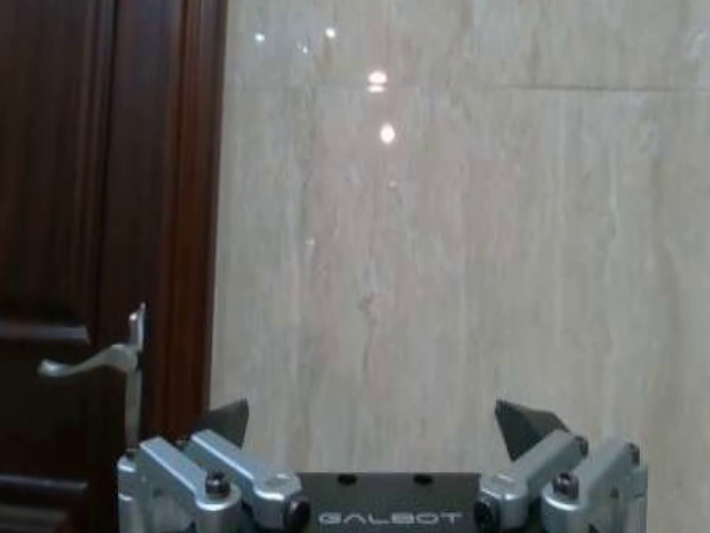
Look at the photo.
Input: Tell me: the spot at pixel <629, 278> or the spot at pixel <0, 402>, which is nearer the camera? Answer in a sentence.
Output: The spot at pixel <629, 278> is closest.
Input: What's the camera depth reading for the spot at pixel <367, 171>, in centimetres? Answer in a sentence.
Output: Its depth is about 51.6 cm.
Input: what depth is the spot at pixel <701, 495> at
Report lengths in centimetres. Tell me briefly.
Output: Depth: 47.8 cm.
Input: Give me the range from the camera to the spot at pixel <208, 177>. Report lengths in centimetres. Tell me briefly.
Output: About 50.7 cm from the camera.
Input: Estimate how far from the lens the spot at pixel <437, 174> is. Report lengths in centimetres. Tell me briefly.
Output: 51.0 cm.
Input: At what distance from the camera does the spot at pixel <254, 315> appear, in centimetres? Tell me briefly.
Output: 51.9 cm, roughly.
